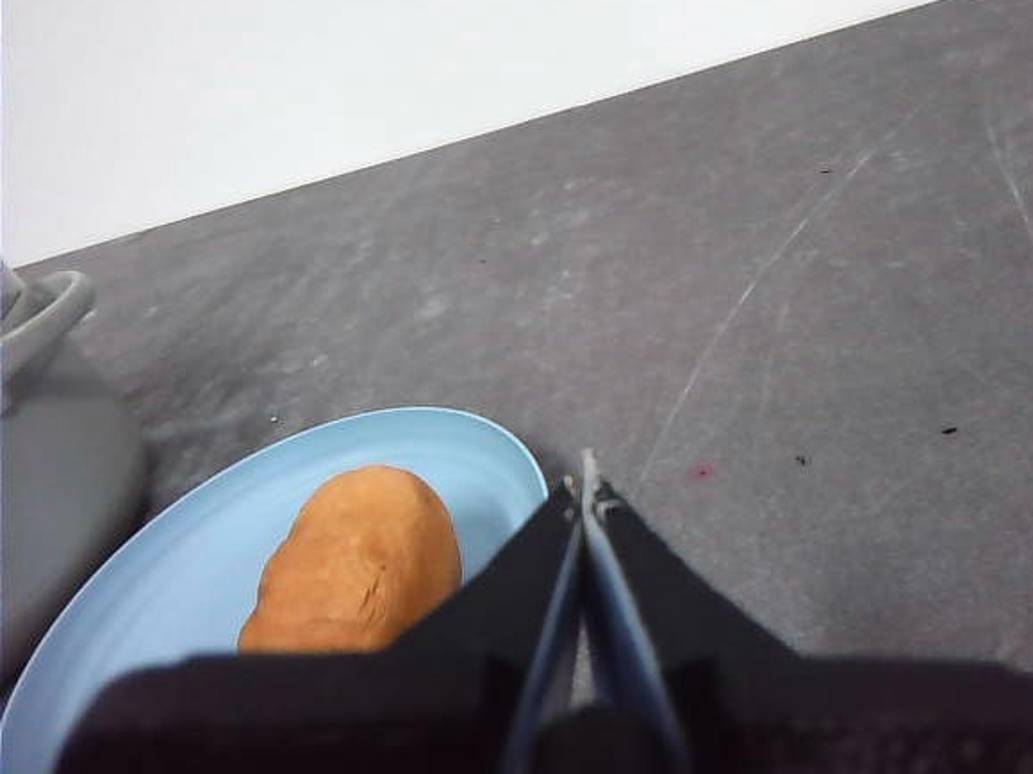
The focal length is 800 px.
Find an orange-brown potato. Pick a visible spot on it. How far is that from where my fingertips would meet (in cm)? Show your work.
Where the fingertips would meet: pixel (584, 498), depth: about 13.4 cm
Orange-brown potato: pixel (366, 560), depth: about 24.3 cm
Ahead = object depth - fingertip depth = 24.3 - 13.4 = 10.9 cm
Right of the fingertips: about -6.6 cm
Down from the fingertips: about 4.0 cm
Distance = sqrt(ahead^2 + right^2 + down^2) = sqrt(10.9^2 + (-6.6)^2 + 4.0^2) = 13.4 cm
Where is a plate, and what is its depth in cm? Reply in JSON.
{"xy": [168, 600], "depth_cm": 32.9}
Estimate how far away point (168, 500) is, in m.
0.406
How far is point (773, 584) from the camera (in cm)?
26.1
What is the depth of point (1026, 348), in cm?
31.4
